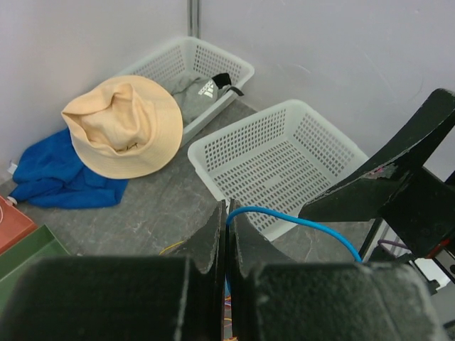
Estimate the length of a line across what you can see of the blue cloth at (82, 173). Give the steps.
Physical size ~ 24.5 cm
Endpoints: (20, 159), (126, 184)
Size in the image = sqrt((126 - 20)**2 + (184 - 159)**2) = 109 px
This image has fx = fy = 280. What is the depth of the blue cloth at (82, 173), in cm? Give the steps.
Depth = focal length * physical size / size in the image = 280 * 24.5 / 109 = 62.9 cm
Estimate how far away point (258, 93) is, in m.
0.847
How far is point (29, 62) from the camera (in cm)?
54.7
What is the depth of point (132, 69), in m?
0.740
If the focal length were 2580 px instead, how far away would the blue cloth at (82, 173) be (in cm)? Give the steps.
Depth = focal length * physical size / size in the image = 2580 * 24.5 / 109 = 579.9 cm
